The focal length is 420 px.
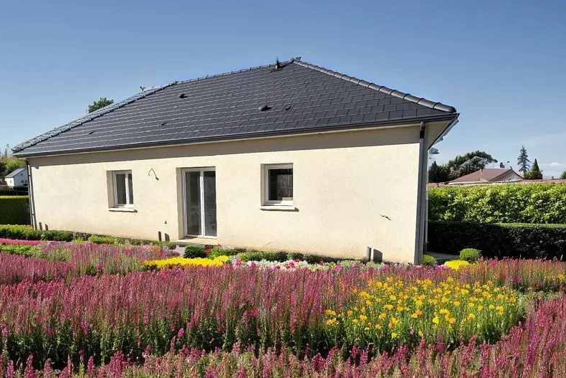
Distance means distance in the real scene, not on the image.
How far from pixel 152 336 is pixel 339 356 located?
1.72 metres

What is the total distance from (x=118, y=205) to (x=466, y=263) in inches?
418

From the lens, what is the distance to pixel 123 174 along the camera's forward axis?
45.3 ft

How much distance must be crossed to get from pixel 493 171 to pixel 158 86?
53.9m

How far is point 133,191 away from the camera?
1305 centimetres

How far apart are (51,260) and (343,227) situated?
21.1ft

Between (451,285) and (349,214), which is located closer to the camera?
(451,285)

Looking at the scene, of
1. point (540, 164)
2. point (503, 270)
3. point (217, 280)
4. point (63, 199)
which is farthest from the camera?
point (540, 164)

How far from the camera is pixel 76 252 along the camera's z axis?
25.4ft

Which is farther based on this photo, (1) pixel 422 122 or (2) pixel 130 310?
(1) pixel 422 122

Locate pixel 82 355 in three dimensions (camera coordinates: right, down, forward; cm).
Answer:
(-165, 136, 322)

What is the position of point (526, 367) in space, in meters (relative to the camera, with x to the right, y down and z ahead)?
(1.62, 1.20, 2.89)

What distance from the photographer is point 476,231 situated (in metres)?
11.8

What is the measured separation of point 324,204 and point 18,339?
7766 mm

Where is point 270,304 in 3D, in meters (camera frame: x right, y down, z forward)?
(-0.13, 1.17, 4.17)

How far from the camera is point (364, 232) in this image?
9983mm

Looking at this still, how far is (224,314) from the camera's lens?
4014 millimetres

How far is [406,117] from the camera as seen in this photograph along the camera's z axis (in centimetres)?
928

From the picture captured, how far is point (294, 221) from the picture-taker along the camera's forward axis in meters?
10.7

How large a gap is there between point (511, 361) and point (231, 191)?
907 cm

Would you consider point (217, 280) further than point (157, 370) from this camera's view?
Yes

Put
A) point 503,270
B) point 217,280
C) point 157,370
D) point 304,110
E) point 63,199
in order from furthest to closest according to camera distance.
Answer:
point 63,199 → point 304,110 → point 503,270 → point 217,280 → point 157,370

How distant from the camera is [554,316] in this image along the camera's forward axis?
15.2 feet
